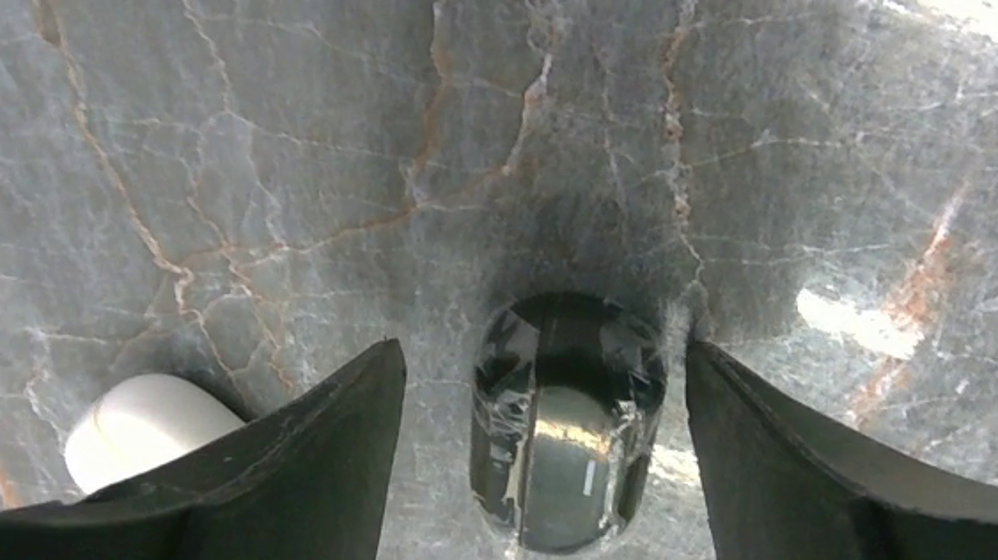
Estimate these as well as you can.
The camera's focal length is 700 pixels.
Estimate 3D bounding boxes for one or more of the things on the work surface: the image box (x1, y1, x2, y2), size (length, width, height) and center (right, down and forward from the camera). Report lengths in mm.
shiny black object: [472, 294, 665, 553], [55, 36, 26], [15, 28, 149] mm

